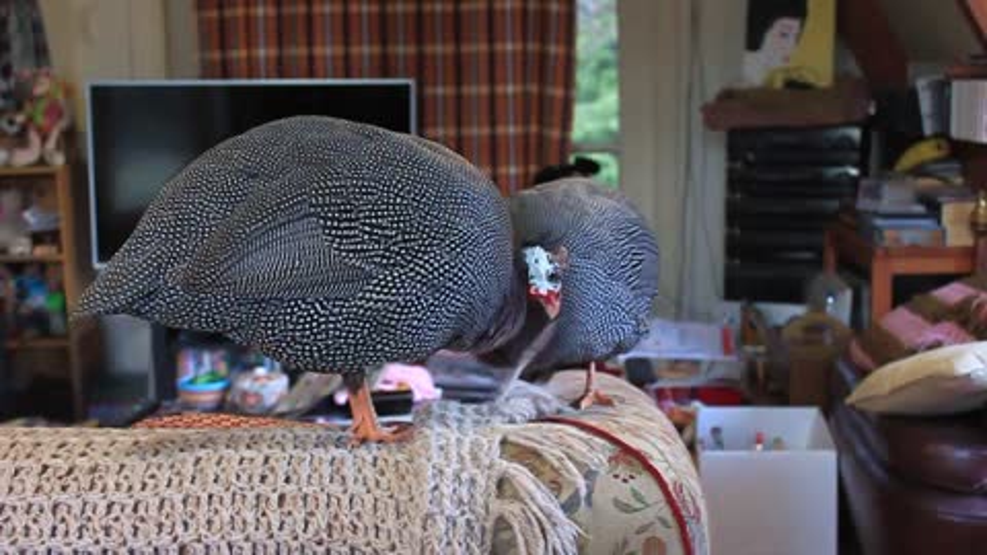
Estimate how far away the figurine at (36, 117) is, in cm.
329.5
